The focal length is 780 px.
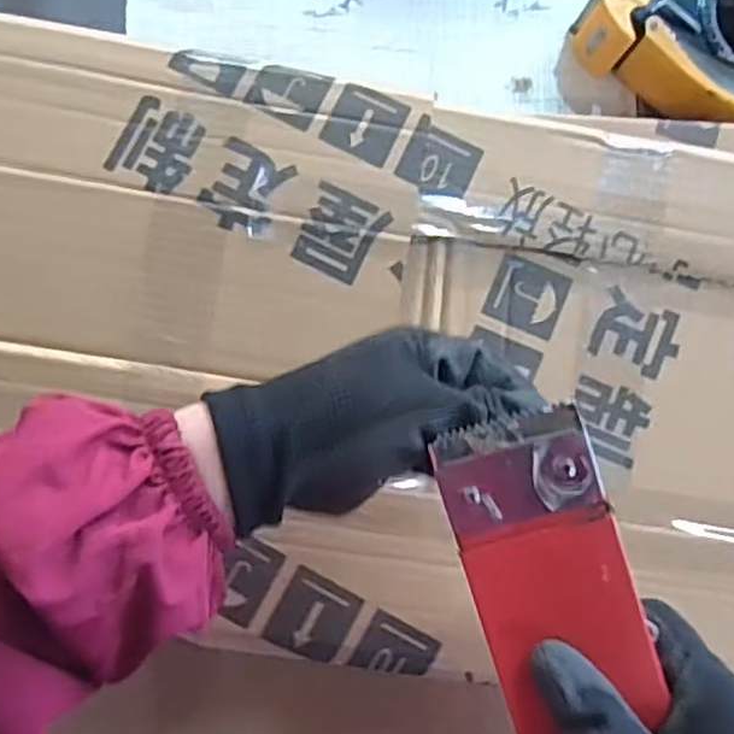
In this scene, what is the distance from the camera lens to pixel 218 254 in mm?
445

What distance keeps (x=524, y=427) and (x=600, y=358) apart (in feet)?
0.632

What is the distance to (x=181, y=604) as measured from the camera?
0.267 meters

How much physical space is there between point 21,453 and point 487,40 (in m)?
0.496

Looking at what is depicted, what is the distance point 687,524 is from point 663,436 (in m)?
0.054

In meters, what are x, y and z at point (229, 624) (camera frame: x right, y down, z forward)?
(-0.073, 0.137, 0.412)

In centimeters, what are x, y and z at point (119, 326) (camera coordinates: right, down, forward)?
(-13.5, -2.2, 43.6)

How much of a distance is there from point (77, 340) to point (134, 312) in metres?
0.033

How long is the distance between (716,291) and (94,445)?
0.369 m

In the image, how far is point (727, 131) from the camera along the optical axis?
0.547m

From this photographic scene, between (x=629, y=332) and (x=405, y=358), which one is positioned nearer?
(x=405, y=358)

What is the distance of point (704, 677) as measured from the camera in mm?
276

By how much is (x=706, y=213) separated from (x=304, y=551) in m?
0.313

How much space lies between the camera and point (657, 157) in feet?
1.561

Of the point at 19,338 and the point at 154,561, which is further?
the point at 19,338

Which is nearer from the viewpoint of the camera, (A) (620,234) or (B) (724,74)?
(A) (620,234)

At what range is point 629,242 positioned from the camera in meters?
0.462

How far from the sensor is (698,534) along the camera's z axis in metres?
0.445

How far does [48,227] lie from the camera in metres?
0.438

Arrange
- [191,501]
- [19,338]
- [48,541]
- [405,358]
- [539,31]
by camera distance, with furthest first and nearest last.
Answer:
[539,31], [19,338], [405,358], [191,501], [48,541]

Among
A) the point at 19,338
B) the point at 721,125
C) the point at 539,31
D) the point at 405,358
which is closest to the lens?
the point at 405,358

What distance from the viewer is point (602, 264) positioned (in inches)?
18.14

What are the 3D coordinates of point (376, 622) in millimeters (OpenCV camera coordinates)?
(5, 139, 419)
